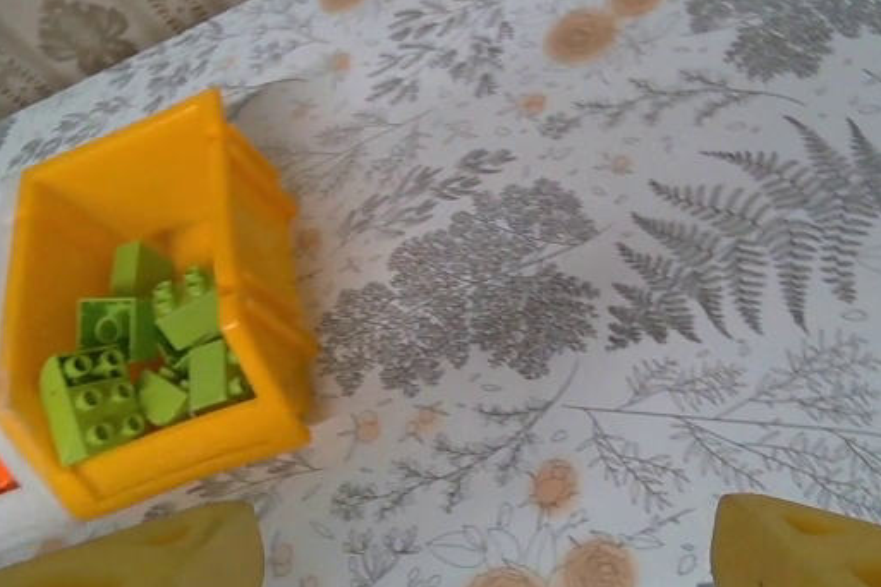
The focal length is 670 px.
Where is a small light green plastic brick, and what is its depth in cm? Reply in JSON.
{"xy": [139, 266], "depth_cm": 36.3}
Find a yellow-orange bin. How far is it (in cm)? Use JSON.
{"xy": [177, 184], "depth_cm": 37.7}
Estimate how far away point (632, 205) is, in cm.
33.1
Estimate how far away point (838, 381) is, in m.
0.269
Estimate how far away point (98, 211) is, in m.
0.376
